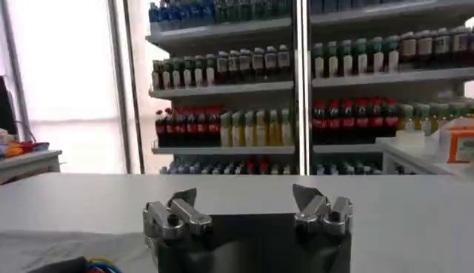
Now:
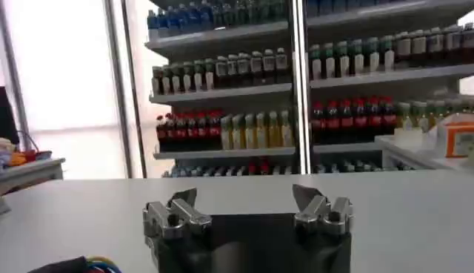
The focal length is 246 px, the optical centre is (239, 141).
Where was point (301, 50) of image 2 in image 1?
[303, 47]
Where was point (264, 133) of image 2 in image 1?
[264, 132]
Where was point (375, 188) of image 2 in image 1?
[374, 193]
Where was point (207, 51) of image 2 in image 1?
[208, 46]
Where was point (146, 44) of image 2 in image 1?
[147, 38]
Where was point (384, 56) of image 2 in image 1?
[388, 56]
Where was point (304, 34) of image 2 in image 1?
[307, 32]
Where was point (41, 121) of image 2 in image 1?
[41, 111]
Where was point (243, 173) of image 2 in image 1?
[241, 171]
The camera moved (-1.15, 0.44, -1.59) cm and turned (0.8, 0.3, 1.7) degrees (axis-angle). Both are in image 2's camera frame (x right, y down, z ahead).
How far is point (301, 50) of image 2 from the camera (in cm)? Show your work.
Match in image 1: (303, 47)
Lens distortion: small
With the camera's turn undone = (303, 47) rotated by (-0.8, -0.3, -1.7) degrees = (299, 49)
Shift in x = 299 − 301 = -2 px, too small to triangulate
Estimated depth ≈ 120.1 cm
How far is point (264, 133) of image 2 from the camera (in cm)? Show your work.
Match in image 1: (264, 132)
Lens distortion: small
With the camera's turn undone = (264, 132) rotated by (-0.8, -0.3, -1.7) degrees = (262, 135)
Shift in x = 262 − 264 = -2 px, too small to triangulate
Estimated depth ≈ 141.6 cm
